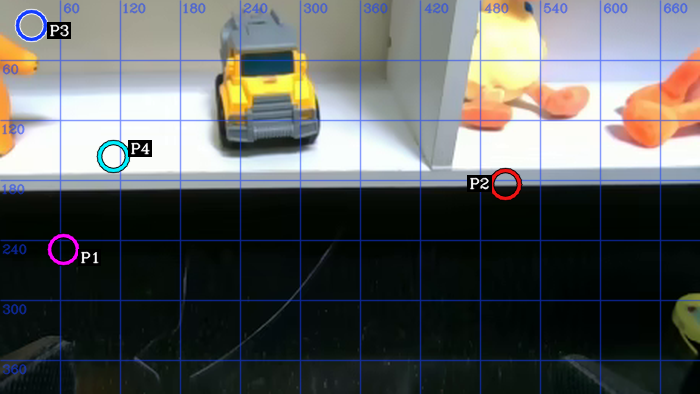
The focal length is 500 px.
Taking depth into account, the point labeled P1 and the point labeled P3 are 0.208 m apart.
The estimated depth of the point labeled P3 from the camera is 0.411 m.
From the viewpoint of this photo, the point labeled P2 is 0.312 m away.
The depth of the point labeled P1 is 0.360 m.
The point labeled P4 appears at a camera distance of 0.298 m.
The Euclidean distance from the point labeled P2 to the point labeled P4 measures 0.242 m.
